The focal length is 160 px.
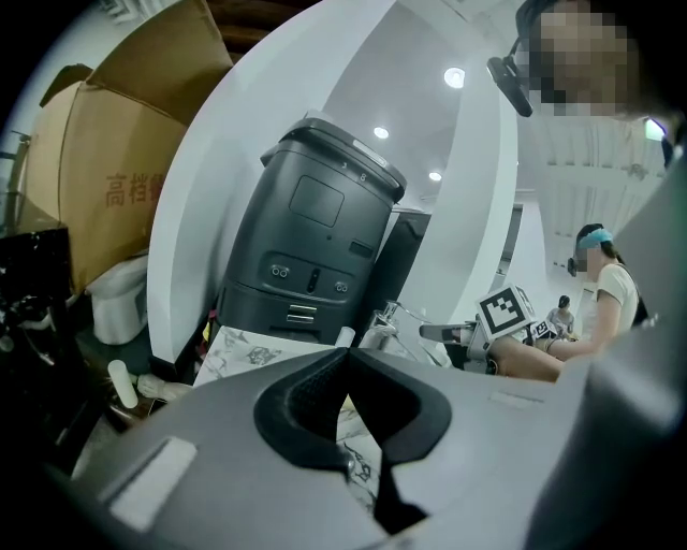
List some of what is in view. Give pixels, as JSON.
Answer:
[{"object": "cardboard box", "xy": [129, 173]}]

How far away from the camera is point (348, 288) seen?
0.616 meters

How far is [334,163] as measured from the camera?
0.460 metres

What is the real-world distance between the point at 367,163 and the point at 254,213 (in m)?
0.394

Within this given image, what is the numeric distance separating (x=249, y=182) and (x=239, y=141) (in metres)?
0.339

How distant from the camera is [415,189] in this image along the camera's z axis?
205.15 inches

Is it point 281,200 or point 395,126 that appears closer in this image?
point 281,200

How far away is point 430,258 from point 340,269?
0.328m

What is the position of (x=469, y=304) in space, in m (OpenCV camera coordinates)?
(0.397, 0.098, 0.435)

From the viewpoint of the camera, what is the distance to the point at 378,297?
0.883 m

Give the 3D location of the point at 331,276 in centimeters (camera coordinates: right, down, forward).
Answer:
(-4.7, 1.1, 56.5)

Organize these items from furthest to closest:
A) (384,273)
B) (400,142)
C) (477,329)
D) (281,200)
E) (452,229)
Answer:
(400,142) > (384,273) > (452,229) > (281,200) > (477,329)

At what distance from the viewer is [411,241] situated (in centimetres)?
79.6

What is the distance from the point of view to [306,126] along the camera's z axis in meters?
0.366

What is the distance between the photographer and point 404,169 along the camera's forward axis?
4.841m

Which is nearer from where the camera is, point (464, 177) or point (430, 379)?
point (430, 379)

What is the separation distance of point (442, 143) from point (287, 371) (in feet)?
19.501

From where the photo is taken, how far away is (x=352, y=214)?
1.759 feet
